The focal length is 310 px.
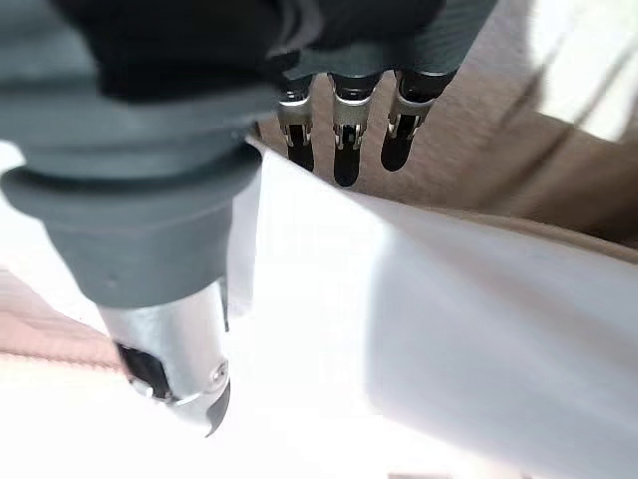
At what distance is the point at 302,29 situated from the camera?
6.0 cm

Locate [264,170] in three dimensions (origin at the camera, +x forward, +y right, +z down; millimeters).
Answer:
(108, -14, -29)

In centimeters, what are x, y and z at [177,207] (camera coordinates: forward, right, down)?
(5.4, -2.2, -0.8)

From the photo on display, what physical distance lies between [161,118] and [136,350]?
0.180ft

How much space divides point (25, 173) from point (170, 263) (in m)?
0.026

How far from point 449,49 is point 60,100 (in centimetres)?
9.4

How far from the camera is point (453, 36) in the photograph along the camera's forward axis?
0.084 metres

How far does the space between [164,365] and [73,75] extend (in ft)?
0.206

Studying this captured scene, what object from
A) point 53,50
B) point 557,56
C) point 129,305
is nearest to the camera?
point 53,50

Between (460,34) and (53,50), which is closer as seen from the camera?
(53,50)

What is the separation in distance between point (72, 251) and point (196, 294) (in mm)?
24

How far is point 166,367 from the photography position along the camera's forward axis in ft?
0.256

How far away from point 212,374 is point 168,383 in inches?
0.45

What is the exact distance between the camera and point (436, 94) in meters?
0.115

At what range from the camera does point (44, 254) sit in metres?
0.128

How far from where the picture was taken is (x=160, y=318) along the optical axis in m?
0.069

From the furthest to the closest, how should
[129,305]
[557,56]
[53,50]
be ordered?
1. [557,56]
2. [129,305]
3. [53,50]

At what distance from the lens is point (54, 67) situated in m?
0.038

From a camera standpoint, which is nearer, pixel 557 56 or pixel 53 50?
pixel 53 50

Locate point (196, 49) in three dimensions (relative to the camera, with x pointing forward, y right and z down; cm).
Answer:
(4.4, -1.5, -2.8)

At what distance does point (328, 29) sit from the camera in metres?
0.072

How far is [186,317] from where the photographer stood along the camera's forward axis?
7.2 cm

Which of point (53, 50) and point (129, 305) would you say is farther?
point (129, 305)
